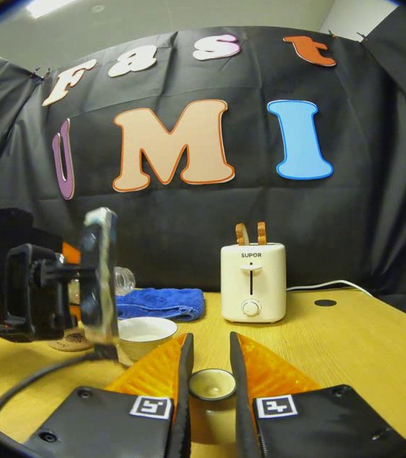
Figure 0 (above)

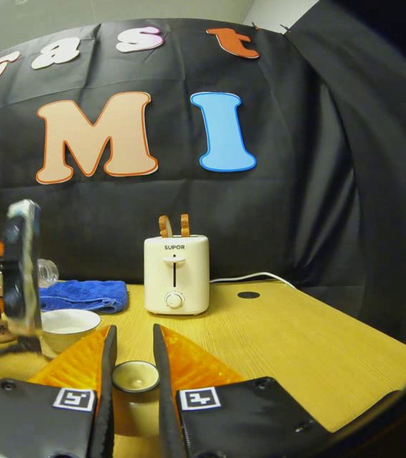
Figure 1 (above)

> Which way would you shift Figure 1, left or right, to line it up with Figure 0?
Right
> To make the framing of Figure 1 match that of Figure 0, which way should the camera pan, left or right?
Left
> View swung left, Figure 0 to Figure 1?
No
